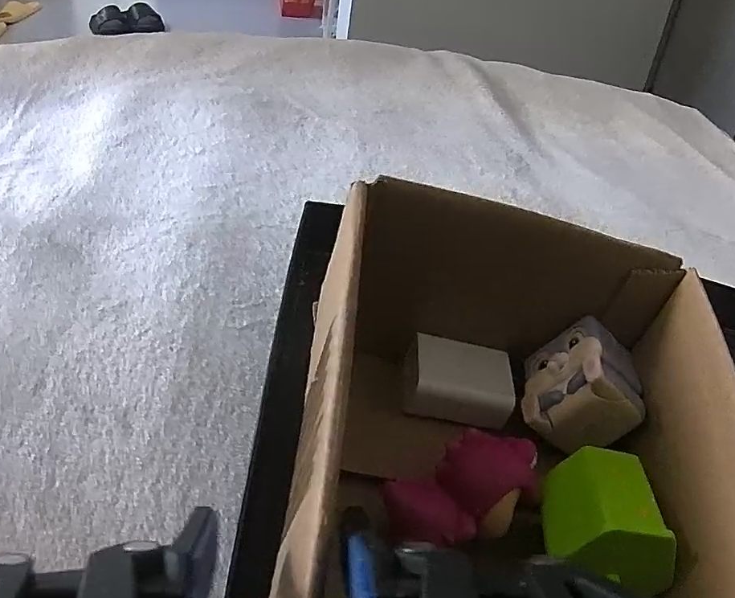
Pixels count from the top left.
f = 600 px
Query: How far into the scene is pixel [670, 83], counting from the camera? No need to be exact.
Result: roughly 155 cm
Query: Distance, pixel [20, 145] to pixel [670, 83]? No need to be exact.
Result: roughly 172 cm
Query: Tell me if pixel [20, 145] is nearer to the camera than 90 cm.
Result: yep
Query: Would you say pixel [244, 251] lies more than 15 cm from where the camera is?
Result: yep
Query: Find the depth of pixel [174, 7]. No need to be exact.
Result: roughly 207 cm
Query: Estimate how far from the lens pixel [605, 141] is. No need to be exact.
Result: roughly 56 cm
